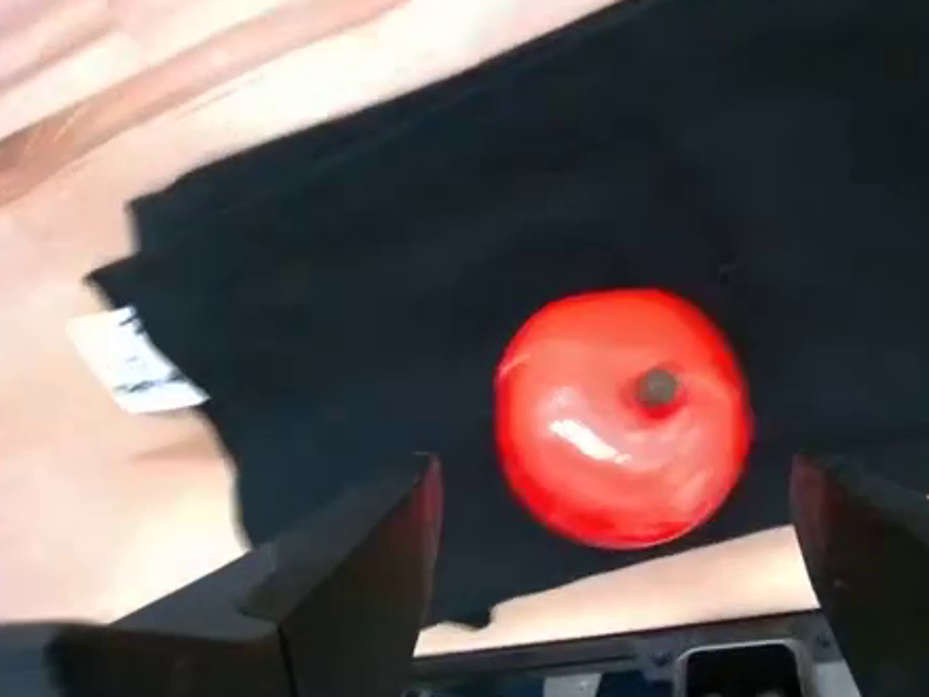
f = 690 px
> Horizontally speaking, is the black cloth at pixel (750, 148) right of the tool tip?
Yes.
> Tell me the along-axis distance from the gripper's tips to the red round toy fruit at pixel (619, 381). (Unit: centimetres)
3.6 centimetres.
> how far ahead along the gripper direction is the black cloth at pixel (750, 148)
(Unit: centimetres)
5.6 centimetres.
